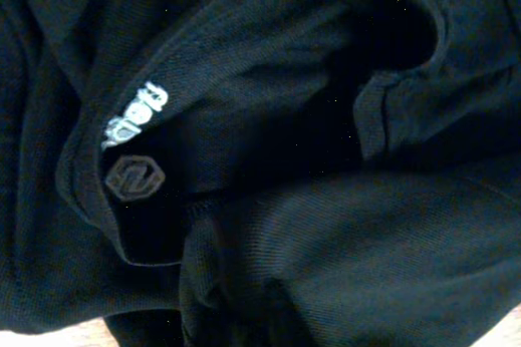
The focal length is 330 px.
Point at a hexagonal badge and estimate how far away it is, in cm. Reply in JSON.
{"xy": [137, 178], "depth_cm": 11.0}
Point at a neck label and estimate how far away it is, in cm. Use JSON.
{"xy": [134, 114], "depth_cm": 9.2}
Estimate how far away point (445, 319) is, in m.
0.14
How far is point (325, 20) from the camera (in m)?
0.10
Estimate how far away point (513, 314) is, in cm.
17.3
